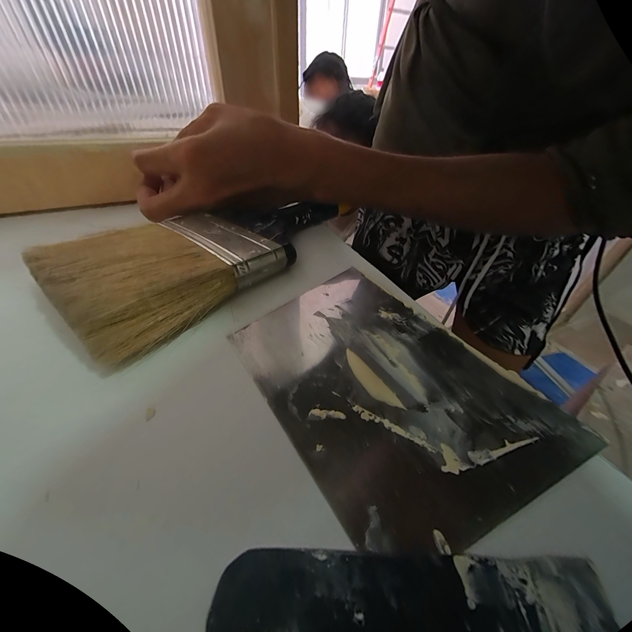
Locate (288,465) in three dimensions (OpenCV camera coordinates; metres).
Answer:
(-0.009, 0.049, 0.088)

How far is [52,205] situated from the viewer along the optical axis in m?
0.240

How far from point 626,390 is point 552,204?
0.308m

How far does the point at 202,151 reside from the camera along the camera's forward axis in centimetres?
18.1

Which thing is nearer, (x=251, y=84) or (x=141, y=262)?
(x=141, y=262)

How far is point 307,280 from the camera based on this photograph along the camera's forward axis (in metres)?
0.175

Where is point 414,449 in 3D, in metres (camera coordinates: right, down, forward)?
(0.035, 0.047, 0.094)

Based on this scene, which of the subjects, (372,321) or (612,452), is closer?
(372,321)

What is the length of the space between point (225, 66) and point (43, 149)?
16.7 cm

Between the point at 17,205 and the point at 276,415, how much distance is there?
0.995 feet

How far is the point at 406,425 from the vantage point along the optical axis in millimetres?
101

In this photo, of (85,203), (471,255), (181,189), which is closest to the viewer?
(181,189)

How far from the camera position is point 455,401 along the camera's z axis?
11.0 centimetres

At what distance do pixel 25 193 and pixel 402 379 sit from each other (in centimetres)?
33.3

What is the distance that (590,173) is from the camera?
7.64 inches

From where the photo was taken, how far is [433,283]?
0.448 m

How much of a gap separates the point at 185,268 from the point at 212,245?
31 mm

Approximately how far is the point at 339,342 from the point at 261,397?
0.047 m

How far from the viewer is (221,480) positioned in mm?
84

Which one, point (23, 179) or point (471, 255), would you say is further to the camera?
point (471, 255)

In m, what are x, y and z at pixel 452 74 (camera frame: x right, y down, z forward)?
(0.163, -0.289, 0.320)

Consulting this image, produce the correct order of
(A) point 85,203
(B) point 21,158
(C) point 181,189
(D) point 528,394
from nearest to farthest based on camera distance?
1. (D) point 528,394
2. (C) point 181,189
3. (B) point 21,158
4. (A) point 85,203

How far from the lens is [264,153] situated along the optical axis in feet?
0.653
